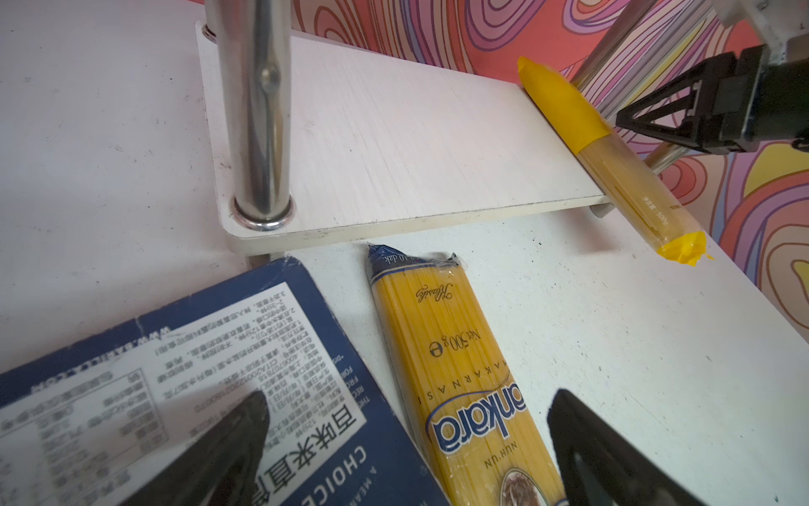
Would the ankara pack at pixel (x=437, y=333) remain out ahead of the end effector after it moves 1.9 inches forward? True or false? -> True
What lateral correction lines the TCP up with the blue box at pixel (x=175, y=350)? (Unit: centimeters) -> The side offset from the fingertips to the blue box at pixel (x=175, y=350) works out to 8.1 centimeters to the left.
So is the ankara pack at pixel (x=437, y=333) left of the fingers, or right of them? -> For alignment with the ankara pack at pixel (x=437, y=333), the direction of travel is right.
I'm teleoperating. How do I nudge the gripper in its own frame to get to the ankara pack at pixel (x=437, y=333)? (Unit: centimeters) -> In the gripper's frame, the offset from the fingertips to the ankara pack at pixel (x=437, y=333) is 2.2 centimeters to the right, 5.2 centimeters down and 9.1 centimeters forward.
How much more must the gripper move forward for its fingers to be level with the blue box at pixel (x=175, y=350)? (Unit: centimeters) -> The approach-axis offset between the TCP and the blue box at pixel (x=175, y=350) is 1.1 centimeters.
